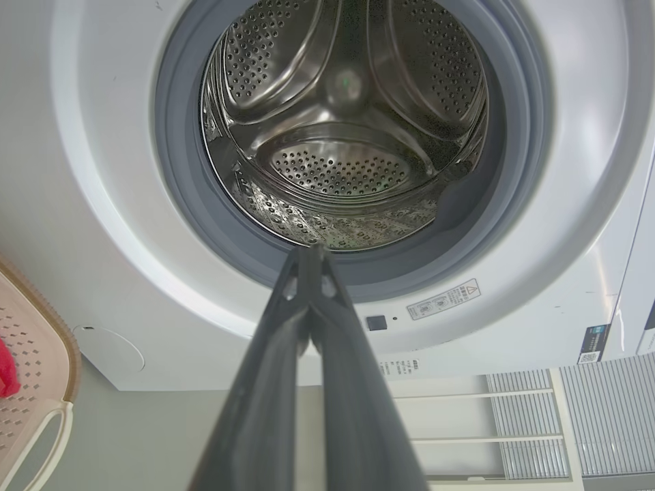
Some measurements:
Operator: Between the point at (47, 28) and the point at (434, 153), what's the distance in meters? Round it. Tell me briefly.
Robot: Roughly 0.62 m.
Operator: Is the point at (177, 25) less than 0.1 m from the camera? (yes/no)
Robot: No
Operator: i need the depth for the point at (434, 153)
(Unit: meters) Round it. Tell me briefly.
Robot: The point at (434, 153) sits about 0.68 m away.
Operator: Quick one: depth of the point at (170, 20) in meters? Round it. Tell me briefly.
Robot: It's roughly 0.25 m from the lens.
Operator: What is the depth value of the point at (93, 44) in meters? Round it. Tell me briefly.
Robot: Somewhere near 0.27 m.
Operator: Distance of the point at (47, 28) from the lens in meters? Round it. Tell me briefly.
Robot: The point at (47, 28) sits about 0.24 m away.
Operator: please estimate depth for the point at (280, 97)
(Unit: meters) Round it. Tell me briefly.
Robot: Its depth is about 0.64 m.
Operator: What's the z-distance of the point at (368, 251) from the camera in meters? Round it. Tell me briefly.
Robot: Roughly 0.44 m from the viewpoint.
